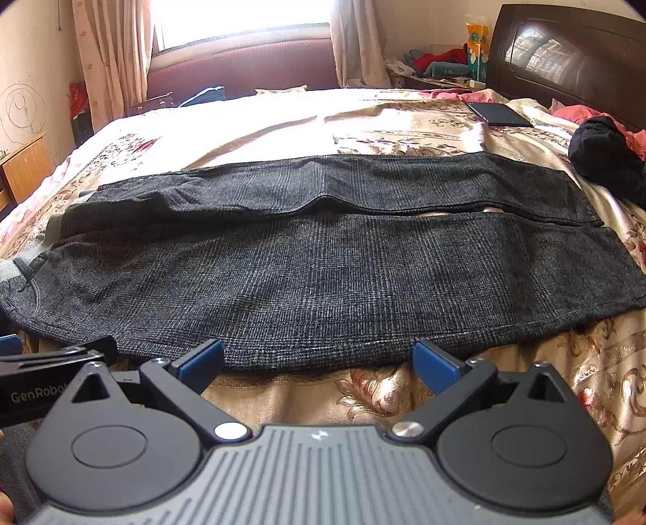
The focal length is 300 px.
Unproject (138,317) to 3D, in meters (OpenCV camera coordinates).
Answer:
(-0.164, 0.044, 0.238)

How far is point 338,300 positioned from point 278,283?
0.190 ft

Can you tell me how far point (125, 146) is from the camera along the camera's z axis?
0.68 metres

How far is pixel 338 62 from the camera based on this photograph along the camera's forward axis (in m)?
1.71

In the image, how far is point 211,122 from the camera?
0.74 meters

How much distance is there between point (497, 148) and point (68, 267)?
0.73 meters

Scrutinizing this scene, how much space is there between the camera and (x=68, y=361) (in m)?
0.10

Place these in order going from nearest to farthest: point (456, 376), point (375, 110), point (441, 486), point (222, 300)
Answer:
point (441, 486) → point (456, 376) → point (222, 300) → point (375, 110)

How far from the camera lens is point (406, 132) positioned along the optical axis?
0.57 metres

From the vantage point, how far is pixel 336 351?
0.666ft

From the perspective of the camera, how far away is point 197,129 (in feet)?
2.25

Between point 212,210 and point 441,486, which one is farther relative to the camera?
point 212,210

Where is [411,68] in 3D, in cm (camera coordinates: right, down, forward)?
(62.6, -134.8, 160.9)

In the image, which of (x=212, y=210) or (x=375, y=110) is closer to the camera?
(x=212, y=210)

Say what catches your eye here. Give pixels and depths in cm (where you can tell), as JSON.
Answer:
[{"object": "black garment", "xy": [606, 158]}, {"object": "dark tablet", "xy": [499, 114], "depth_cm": 75.3}, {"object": "headboard", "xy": [573, 61]}]

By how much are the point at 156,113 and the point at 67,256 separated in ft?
3.78

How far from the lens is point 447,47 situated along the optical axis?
154.6 centimetres

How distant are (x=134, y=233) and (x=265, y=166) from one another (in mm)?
227
